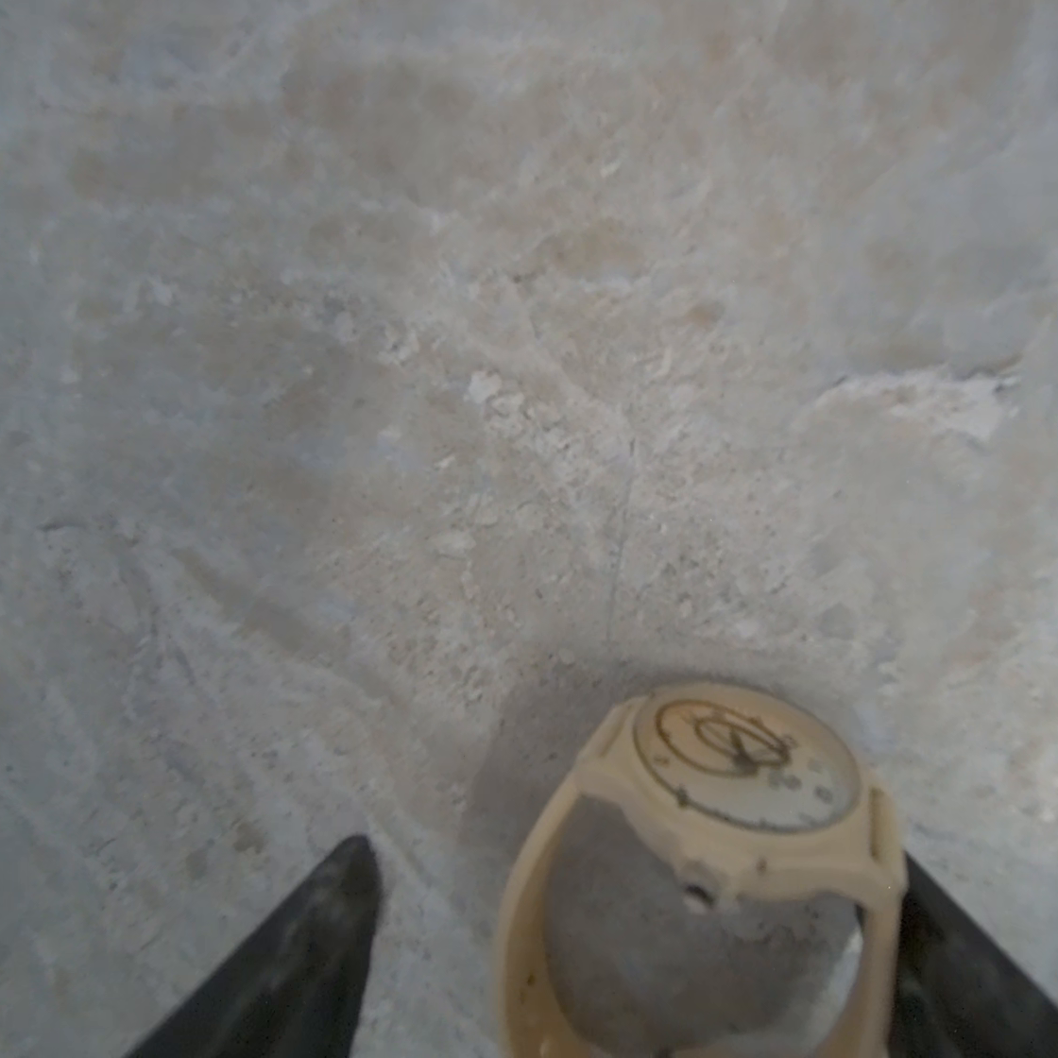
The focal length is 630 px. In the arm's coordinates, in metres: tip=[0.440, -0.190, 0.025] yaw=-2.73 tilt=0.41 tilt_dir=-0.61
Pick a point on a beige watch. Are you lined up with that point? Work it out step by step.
Beige watch: at (744, 780)
Where the gripper would land: (634, 825)
Offset right in the image ~ 0.018 m
Offset up in the image ~ 0.019 m
Image right, in the arm's axes = (cos(yaw), sin(yaw)) = (cos(-2.73), sin(-2.73)) = (-0.916, -0.400)
Image up, in the arm's axes = (-sin(yaw), cos(yaw)) = (0.400, -0.916)
Move = offset right * image right + offset up * image up = 0.018 * (-0.916, -0.400) + 0.019 * (0.400, -0.916) = (-0.009, -0.025) m
Target = tip + move = (0.440, -0.190) + (-0.009, -0.025) = (0.431, -0.215) m
Length of the move = sqrt((-0.009)**2 + (-0.025)**2) = 0.027 m
Lined up (within 0.02 m)? 0.027 >= 0.02, so no
